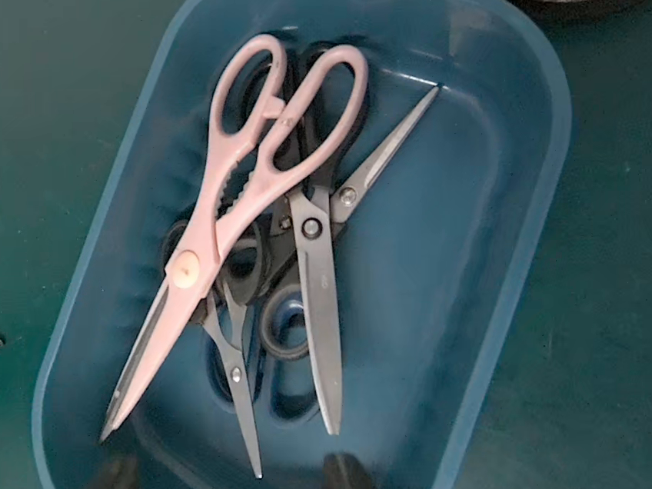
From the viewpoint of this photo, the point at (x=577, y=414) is 0.25 m away.
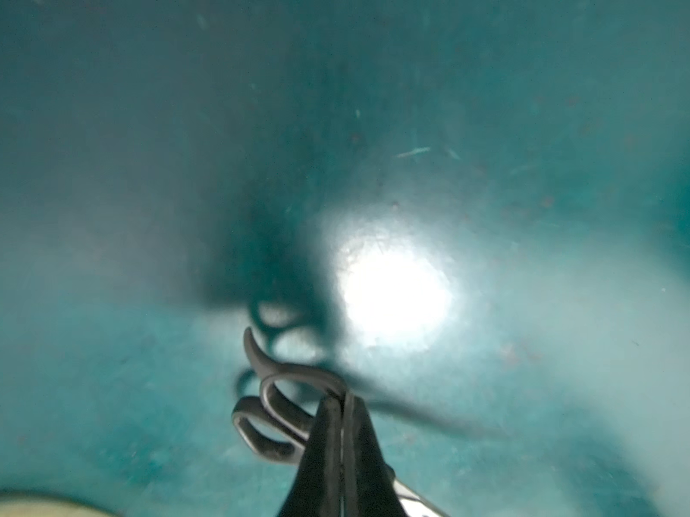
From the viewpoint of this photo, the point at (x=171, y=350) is 0.10 m away.
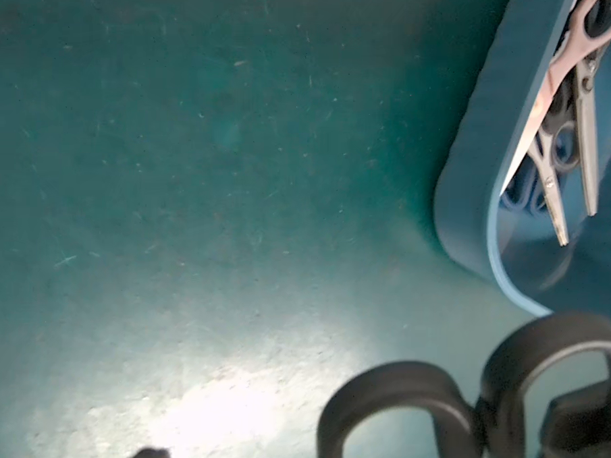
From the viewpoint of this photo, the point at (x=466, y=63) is 0.27 m away.
